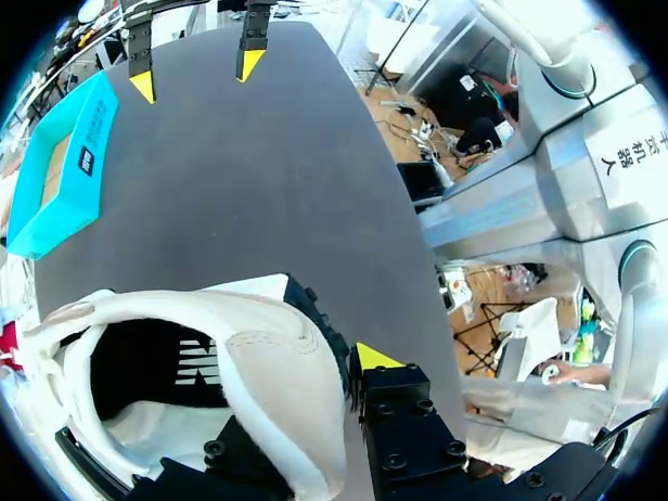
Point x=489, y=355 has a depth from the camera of 1042 mm.
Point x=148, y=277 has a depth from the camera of 294 mm.
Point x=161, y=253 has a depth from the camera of 309 mm.
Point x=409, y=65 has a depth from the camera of 1357 mm.
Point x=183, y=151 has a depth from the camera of 348 mm.
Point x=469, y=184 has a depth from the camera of 662 mm.
